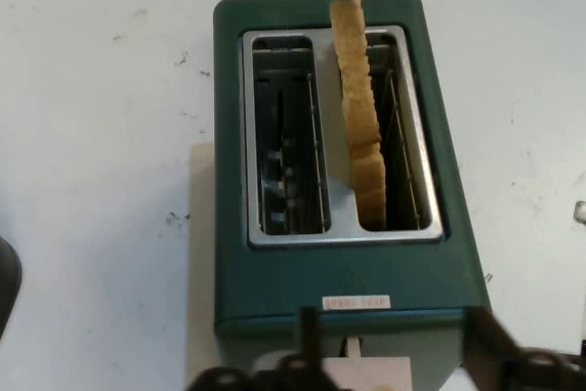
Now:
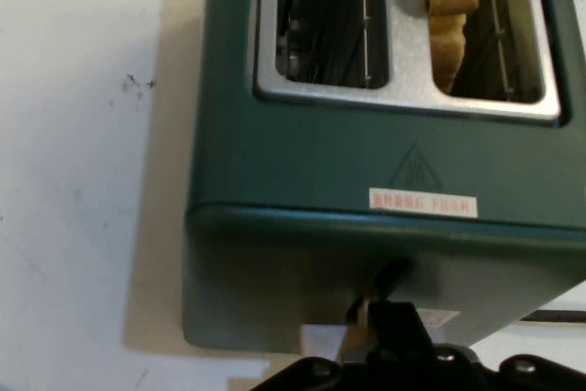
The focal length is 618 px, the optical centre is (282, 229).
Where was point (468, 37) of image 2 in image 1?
[392, 181]
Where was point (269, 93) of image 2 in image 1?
[258, 245]
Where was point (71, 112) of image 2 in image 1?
[131, 246]
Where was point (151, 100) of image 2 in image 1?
[188, 229]
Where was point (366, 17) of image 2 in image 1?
[319, 180]
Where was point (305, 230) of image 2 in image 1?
[286, 327]
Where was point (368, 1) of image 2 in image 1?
[318, 170]
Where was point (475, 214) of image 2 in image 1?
[389, 306]
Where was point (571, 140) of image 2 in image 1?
[450, 250]
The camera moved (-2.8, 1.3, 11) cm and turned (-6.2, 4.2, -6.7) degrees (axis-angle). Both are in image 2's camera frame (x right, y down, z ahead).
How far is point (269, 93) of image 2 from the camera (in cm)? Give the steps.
Same point in image 1: (258, 245)
Lens distortion: small
Corrected for the turn = (258, 245) rotated by (6.2, -4.2, 6.7) degrees = (215, 172)
Disparity in y = 172 − 93 = 79 px
Pixels from centre = 172 − 229 = -57 px
Depth = (focal length × move down − pixels from centre × move ahead) ÷ disparity = (618 × 1.3 − (-57) × 11) ÷ 79 = (803.4 − (-627)) ÷ 79 = 1430.4 ÷ 79 = 18.1 cm
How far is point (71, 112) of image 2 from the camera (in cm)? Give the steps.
Same point in image 1: (131, 246)
Lens distortion: small
Corrected for the turn = (131, 246) rotated by (6.2, -4.2, 6.7) degrees = (84, 158)
Disparity in y = 158 − 112 = 46 px
Pixels from centre = 158 − 229 = -71 px
Depth = (focal length × move down − pixels from centre × move ahead) ÷ disparity = (618 × 1.3 − (-71) × 11) ÷ 46 = (803.4 − (-781)) ÷ 46 = 1584.4 ÷ 46 = 34.4 cm
